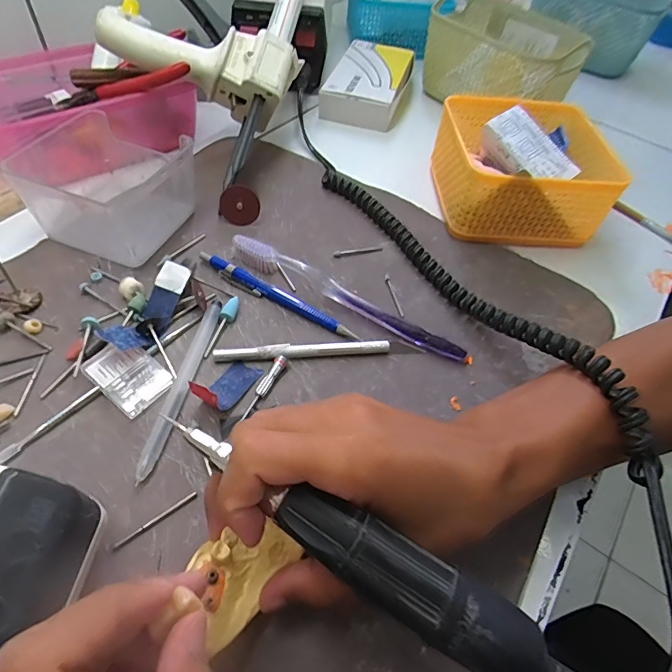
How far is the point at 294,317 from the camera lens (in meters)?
0.320

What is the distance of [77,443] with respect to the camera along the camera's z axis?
0.826 ft

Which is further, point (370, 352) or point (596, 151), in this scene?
point (596, 151)

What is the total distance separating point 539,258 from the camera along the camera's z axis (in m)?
0.380

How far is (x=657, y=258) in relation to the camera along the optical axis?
0.410 meters

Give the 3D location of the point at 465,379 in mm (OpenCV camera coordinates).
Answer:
(86, 29, 299)

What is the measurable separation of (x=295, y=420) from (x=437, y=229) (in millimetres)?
254

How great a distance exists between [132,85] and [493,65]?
0.347 meters

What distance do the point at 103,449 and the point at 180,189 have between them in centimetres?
20.2

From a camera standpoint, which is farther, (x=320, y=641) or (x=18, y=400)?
(x=18, y=400)

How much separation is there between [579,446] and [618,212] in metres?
0.297

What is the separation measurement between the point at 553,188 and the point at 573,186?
15 millimetres

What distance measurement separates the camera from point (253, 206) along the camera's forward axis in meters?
0.368

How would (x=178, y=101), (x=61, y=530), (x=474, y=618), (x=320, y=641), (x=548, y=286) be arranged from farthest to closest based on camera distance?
(x=178, y=101) > (x=548, y=286) > (x=320, y=641) > (x=61, y=530) > (x=474, y=618)

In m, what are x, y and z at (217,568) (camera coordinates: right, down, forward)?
(-0.052, 0.103, 0.200)

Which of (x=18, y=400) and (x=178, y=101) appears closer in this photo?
(x=18, y=400)

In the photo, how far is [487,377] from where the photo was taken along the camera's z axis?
0.301 metres

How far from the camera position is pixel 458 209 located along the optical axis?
1.216ft

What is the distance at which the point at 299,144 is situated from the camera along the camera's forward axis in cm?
46.4

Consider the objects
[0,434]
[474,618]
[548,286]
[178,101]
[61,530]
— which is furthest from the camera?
[178,101]

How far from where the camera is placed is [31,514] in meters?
0.173

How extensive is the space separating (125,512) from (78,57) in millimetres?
453

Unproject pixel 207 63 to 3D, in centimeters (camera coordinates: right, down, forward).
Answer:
(-10.6, -22.5, 37.3)
